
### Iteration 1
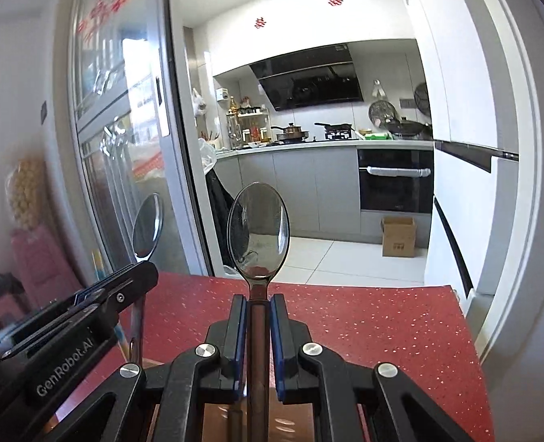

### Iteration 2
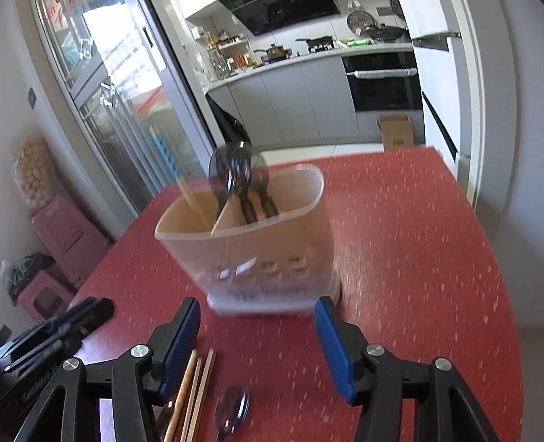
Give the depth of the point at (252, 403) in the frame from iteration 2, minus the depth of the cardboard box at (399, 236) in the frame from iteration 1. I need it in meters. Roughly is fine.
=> -1.3
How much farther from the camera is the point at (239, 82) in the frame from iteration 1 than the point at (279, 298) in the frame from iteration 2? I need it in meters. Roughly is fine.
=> 2.1
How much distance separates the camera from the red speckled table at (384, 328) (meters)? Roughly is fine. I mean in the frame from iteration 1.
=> 0.3
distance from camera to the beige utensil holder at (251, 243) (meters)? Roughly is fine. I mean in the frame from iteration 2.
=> 0.2
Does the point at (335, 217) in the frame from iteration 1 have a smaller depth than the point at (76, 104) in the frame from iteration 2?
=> No
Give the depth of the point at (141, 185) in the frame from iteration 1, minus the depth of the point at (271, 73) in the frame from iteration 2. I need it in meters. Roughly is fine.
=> -1.1
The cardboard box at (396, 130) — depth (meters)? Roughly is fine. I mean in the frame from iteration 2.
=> 1.5
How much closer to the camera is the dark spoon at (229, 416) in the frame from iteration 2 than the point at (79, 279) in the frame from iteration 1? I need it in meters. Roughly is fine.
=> 1.0
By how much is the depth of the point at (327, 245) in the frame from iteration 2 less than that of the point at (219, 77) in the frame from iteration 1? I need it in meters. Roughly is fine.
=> 2.0
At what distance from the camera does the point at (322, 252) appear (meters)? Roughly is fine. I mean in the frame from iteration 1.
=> 1.8
